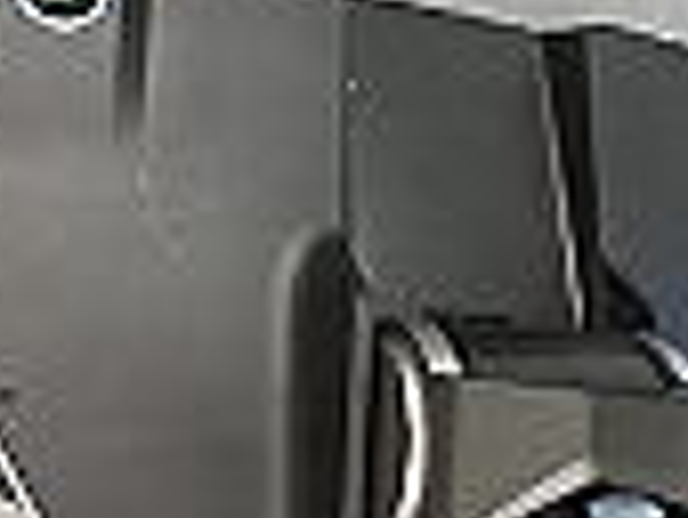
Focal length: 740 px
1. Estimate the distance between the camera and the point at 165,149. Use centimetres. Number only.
42.7
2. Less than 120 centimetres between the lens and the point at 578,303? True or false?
true
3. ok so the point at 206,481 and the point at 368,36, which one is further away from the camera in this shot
point at 368,36
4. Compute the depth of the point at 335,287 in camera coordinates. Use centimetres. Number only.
41.6
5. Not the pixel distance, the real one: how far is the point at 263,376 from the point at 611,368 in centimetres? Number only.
19.1
